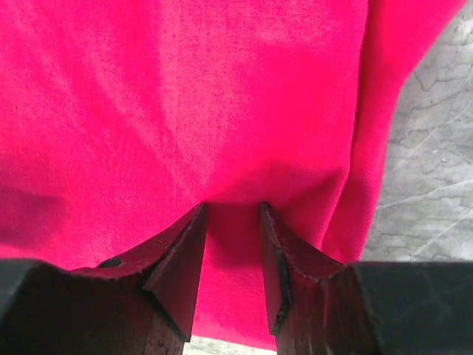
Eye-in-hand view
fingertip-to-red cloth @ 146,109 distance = 6.5 cm
